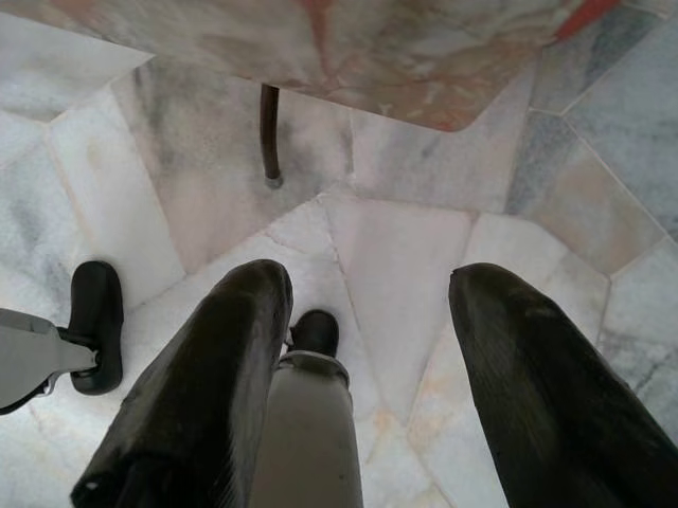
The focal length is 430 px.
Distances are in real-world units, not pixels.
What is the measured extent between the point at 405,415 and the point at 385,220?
0.992 ft

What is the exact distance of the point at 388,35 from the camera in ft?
0.90

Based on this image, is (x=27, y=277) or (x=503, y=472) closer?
(x=503, y=472)

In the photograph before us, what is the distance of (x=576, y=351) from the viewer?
0.07 m

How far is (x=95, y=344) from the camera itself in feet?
1.90

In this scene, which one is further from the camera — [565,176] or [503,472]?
[565,176]

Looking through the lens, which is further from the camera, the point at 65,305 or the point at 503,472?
the point at 65,305

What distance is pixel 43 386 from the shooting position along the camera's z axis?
485 mm

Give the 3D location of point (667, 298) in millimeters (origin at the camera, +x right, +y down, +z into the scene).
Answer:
(529, 85, 668)

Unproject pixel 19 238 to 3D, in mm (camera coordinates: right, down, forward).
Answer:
(-486, -11, 644)

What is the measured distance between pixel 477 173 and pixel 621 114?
25.7cm

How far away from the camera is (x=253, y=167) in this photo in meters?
0.65

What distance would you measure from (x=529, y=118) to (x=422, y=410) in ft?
1.60

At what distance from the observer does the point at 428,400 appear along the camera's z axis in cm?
65.0

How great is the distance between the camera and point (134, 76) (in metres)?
0.65

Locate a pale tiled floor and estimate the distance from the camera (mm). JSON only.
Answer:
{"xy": [393, 242], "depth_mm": 654}

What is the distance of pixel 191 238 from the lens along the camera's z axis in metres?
0.65

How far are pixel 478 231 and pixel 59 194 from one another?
2.125 ft
